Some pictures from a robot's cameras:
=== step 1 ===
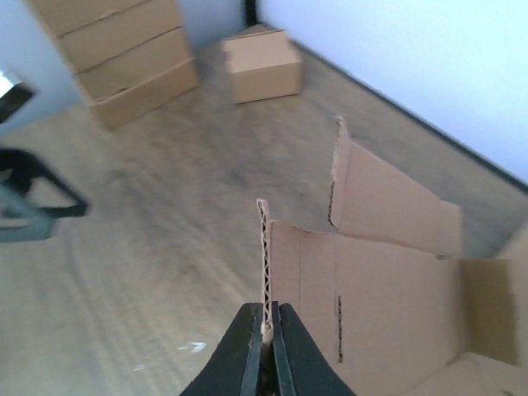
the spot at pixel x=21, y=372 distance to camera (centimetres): 34.4
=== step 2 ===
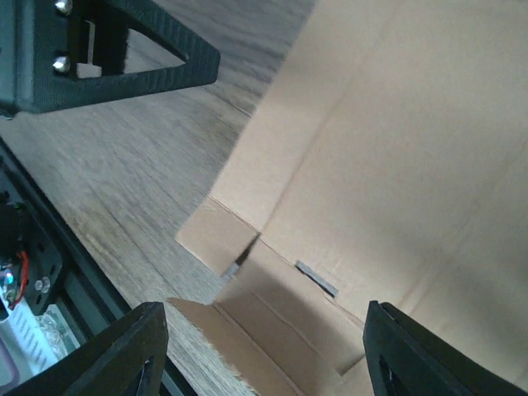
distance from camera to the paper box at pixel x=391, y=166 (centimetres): 18.4
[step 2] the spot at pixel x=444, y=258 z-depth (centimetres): 16.4
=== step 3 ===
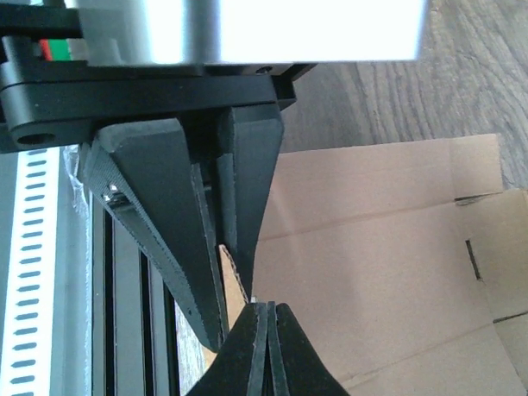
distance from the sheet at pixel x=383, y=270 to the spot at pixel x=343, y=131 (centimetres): 12.3
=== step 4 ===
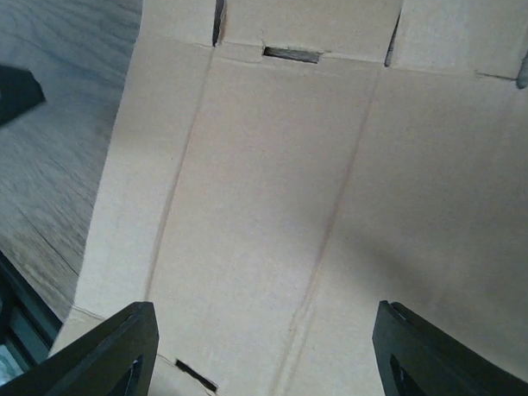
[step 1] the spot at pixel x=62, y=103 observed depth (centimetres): 65.5
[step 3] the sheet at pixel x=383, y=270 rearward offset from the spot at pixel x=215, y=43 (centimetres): 21.8
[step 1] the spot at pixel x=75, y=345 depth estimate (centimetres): 35.8
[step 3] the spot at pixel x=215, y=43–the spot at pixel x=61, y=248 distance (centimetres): 29.4
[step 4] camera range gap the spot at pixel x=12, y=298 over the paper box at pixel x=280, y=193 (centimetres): 12.1
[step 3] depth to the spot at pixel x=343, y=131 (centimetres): 29.7
